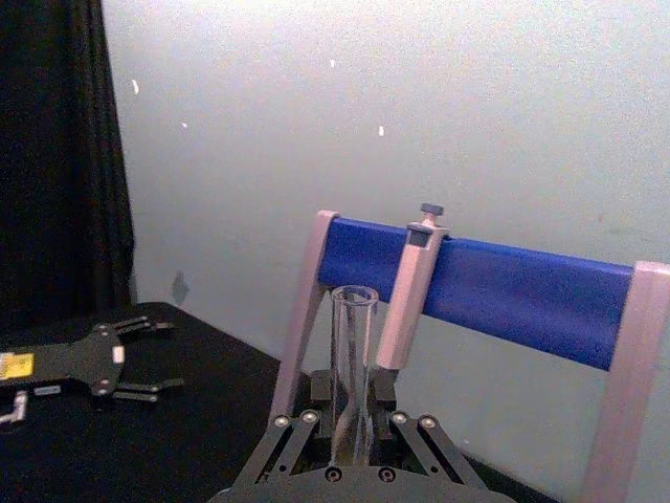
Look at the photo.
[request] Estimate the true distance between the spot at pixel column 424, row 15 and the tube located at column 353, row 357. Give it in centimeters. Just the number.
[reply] 42.1
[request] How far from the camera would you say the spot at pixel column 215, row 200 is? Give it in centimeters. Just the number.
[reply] 73.3
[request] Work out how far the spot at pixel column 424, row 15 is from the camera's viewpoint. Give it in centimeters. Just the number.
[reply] 43.5
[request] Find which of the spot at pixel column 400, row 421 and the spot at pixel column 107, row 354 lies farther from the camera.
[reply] spot at pixel column 107, row 354
